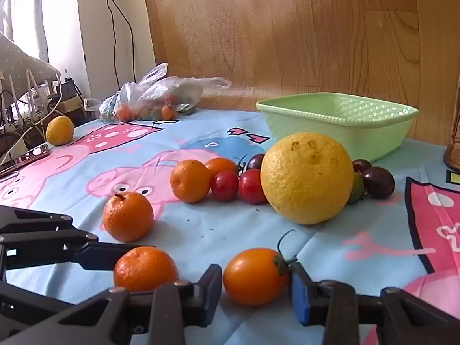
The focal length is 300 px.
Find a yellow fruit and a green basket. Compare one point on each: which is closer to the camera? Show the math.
Yellow fruit: pixel (306, 175), depth: about 18.4 cm
Green basket: pixel (370, 127), depth: about 25.6 cm
Compare the depths: 18.4 < 25.6
Closer to the camera: yellow fruit
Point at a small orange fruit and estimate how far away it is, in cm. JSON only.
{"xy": [144, 267], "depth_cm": 15.1}
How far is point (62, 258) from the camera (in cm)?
14.6
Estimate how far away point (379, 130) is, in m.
0.271
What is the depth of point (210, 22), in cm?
57.0
